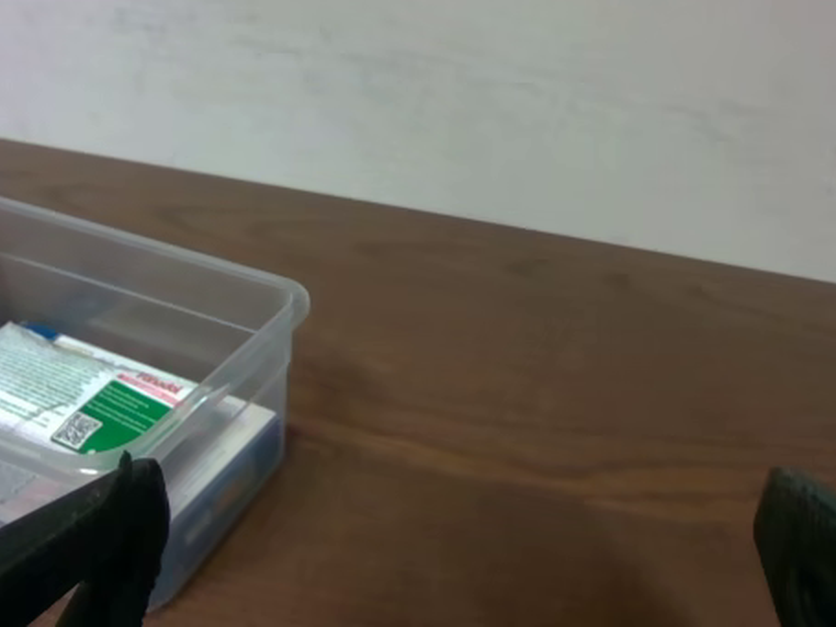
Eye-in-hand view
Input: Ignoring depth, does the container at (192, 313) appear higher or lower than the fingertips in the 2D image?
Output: higher
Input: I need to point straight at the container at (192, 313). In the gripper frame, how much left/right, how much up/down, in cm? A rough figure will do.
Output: left: 14 centimetres, down: 7 centimetres
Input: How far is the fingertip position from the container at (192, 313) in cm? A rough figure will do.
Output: 26 centimetres
